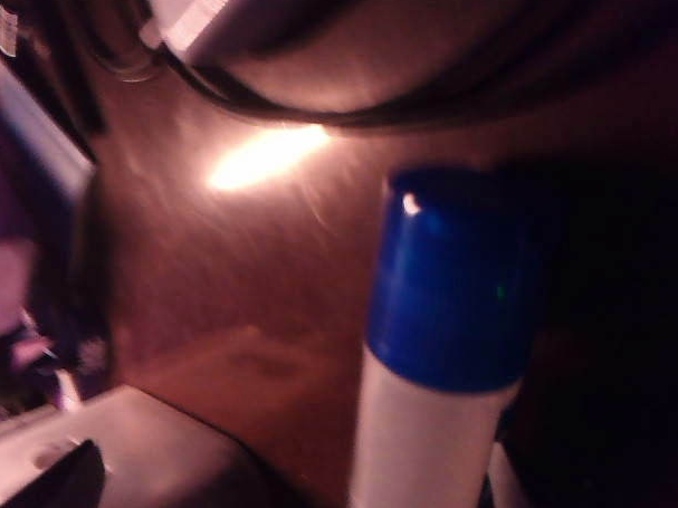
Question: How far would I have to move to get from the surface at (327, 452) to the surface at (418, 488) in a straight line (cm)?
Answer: 8.3 cm

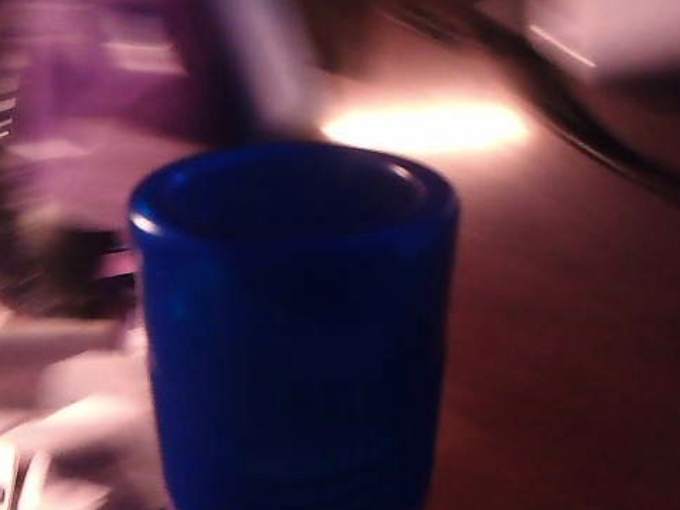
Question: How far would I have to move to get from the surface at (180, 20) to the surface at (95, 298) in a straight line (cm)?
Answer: 21.3 cm

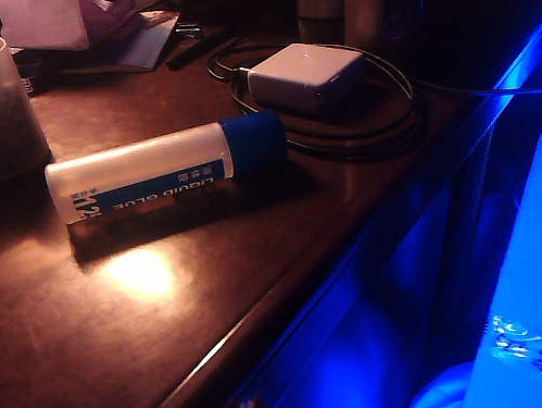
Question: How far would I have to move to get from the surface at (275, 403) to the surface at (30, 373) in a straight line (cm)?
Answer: 11.6 cm

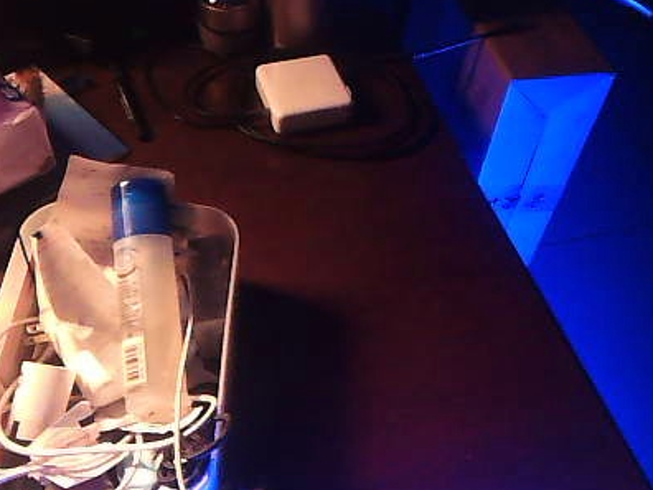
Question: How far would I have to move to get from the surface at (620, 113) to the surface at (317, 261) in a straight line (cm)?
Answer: 152.1 cm

